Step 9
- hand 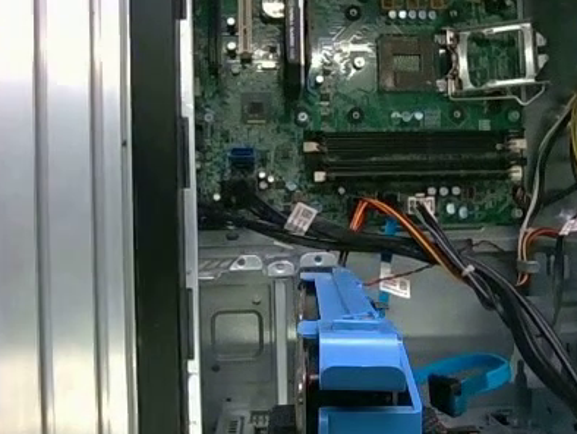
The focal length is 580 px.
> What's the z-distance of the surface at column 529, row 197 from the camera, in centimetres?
42 cm or so.
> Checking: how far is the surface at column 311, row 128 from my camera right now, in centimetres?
Close to 42 cm.
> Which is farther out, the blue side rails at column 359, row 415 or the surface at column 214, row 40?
I think the surface at column 214, row 40.
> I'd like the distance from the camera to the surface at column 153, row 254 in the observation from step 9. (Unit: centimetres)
Close to 25 cm.
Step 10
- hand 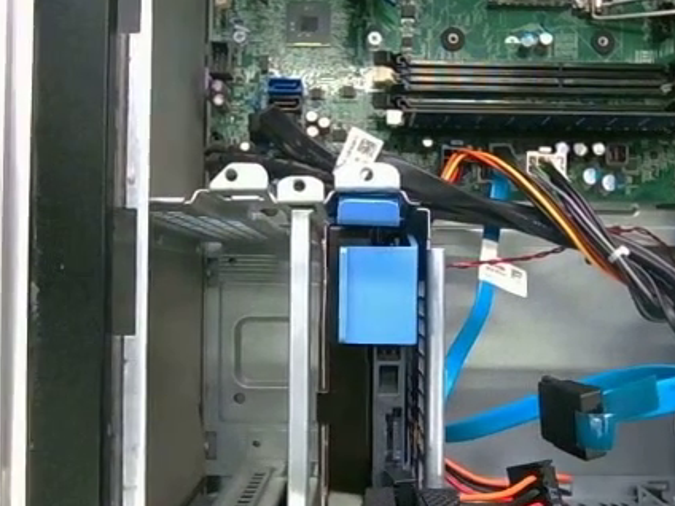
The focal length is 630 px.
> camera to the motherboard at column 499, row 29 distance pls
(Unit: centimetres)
31 cm from the camera.
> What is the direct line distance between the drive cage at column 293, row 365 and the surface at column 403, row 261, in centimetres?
Around 4 cm.
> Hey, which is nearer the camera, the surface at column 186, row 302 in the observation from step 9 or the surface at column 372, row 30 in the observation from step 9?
It looks like the surface at column 186, row 302 in the observation from step 9 is nearer.
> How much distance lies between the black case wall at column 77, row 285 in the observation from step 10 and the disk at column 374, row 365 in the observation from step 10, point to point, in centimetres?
That's roughly 8 cm.
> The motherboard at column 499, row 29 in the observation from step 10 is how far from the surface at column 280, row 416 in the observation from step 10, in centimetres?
Estimated: 22 cm.
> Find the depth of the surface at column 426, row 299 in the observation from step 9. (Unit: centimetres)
Around 44 cm.
